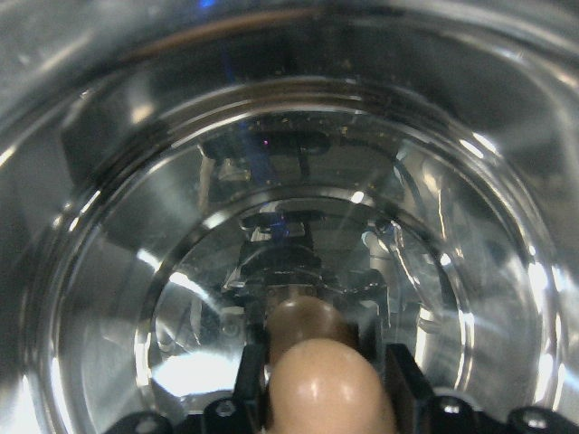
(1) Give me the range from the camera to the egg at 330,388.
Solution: 12.5cm
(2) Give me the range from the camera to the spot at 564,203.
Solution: 13.4cm
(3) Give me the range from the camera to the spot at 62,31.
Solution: 7.5cm
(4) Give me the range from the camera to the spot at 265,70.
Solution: 12.7cm
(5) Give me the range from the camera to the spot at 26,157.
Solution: 10.2cm
